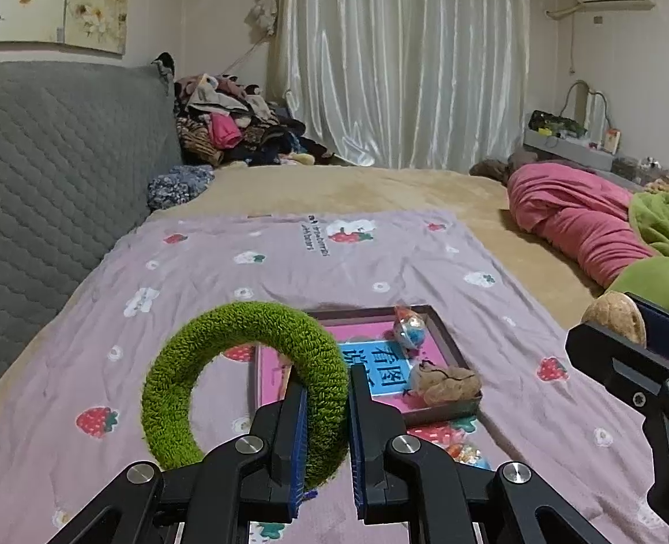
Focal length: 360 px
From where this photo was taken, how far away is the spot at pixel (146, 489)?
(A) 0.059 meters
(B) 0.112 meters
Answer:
A
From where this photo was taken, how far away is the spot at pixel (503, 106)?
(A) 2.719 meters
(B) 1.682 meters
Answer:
A
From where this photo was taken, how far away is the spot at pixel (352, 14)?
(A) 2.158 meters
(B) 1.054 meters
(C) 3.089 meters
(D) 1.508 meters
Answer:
A
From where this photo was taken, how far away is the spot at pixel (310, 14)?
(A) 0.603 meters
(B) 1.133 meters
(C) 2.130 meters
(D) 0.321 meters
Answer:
C
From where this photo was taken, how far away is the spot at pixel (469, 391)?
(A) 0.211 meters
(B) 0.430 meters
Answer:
B
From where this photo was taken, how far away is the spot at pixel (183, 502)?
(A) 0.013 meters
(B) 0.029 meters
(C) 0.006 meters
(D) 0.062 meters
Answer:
D
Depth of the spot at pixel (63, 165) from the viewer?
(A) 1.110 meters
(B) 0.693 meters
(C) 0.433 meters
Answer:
B
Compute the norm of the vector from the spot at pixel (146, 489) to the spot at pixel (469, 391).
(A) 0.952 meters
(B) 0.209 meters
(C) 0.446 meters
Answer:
C
